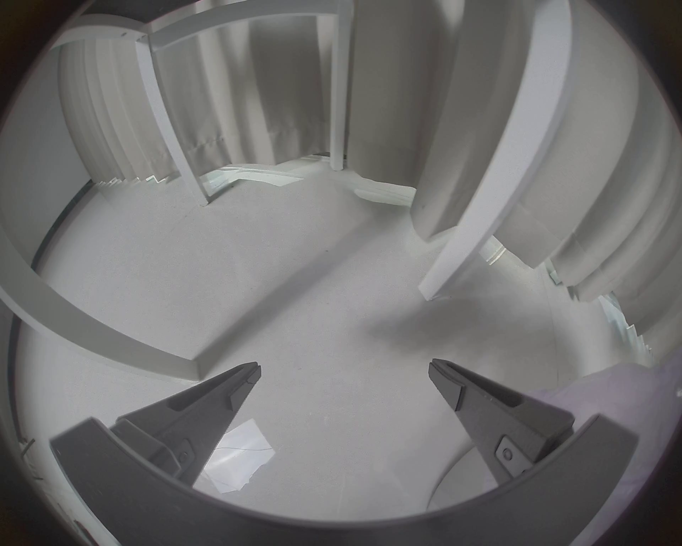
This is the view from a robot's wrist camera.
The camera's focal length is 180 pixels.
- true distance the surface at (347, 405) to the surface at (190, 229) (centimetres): 42
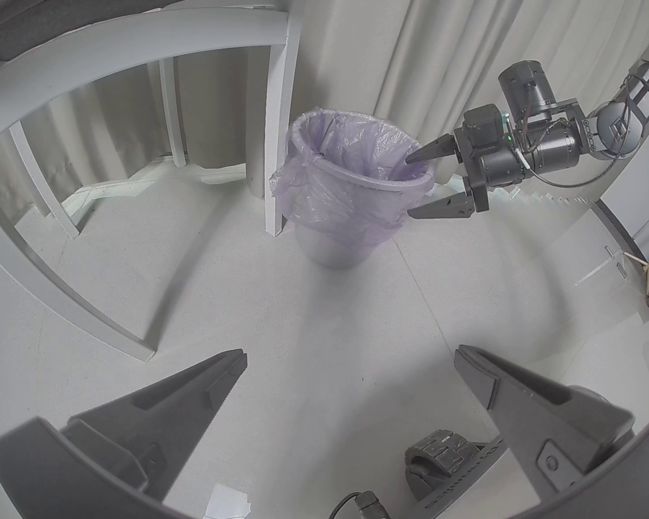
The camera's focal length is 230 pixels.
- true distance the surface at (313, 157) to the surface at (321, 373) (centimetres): 32
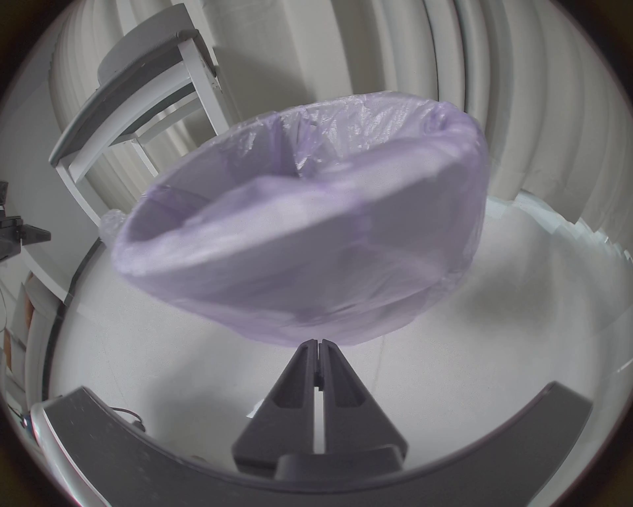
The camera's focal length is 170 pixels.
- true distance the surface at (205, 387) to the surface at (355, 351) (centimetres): 25
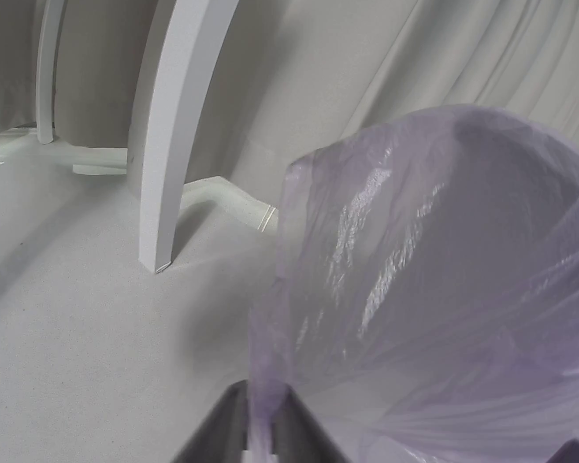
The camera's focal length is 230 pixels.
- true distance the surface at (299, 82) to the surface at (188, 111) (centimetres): 21
